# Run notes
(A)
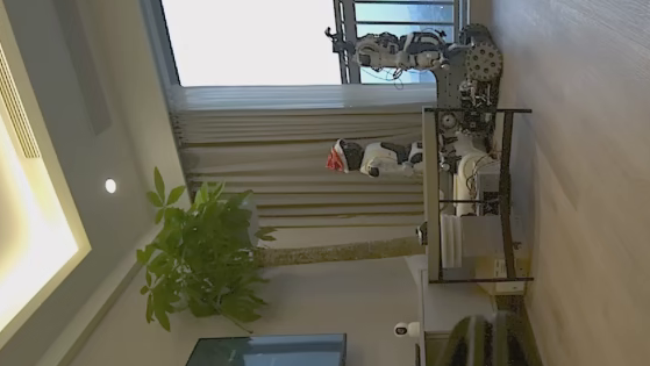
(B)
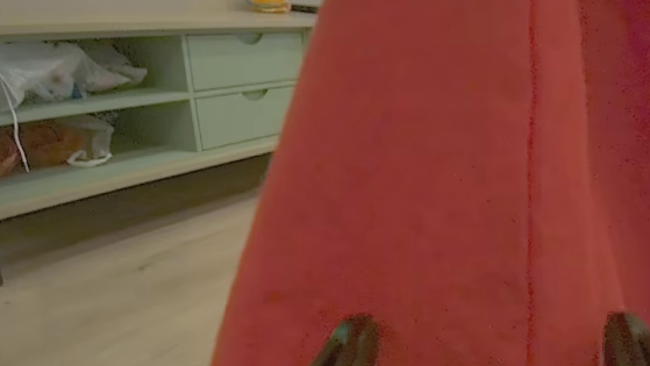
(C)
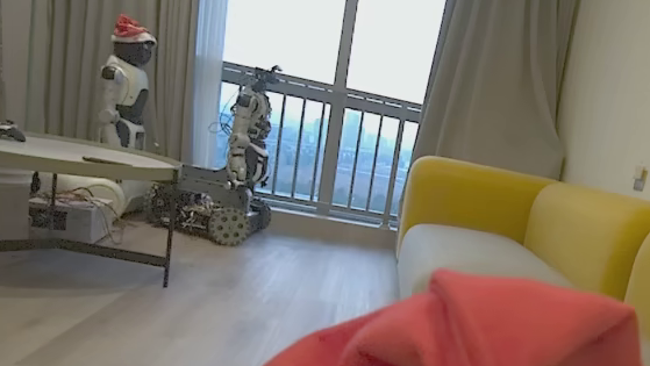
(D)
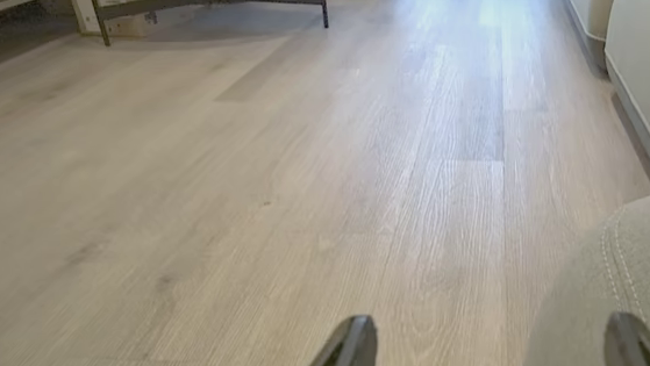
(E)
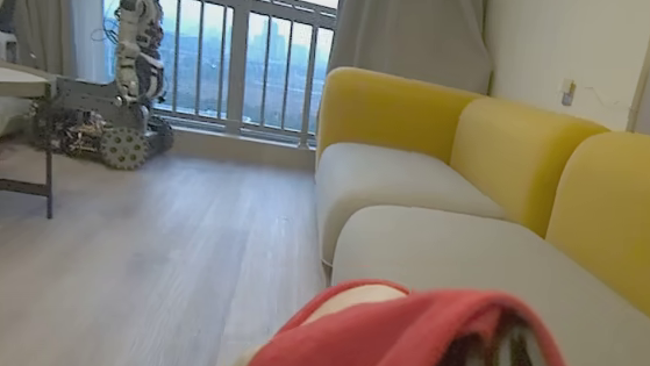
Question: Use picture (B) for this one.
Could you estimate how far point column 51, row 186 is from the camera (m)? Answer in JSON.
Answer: {"answer_m": 1.48}

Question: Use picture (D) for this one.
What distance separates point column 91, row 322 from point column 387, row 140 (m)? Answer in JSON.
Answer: {"answer_m": 0.68}

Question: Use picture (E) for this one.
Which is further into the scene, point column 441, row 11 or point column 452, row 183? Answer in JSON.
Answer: {"answer": "point column 441, row 11"}

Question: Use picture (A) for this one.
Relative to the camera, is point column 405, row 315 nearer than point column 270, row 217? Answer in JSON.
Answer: {"answer": true}

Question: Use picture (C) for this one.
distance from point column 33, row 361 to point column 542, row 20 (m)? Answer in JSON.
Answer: {"answer_m": 3.12}

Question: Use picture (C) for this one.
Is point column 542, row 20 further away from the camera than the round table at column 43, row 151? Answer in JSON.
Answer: {"answer": true}

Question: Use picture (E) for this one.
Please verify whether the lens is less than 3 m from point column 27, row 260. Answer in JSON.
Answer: {"answer": true}

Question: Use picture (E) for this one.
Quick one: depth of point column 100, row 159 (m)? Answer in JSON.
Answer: {"answer_m": 3.09}

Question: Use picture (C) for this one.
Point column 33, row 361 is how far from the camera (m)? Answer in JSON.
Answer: {"answer_m": 1.64}

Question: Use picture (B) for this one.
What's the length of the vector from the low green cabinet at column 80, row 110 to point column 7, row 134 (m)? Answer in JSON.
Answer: {"answer_m": 0.16}

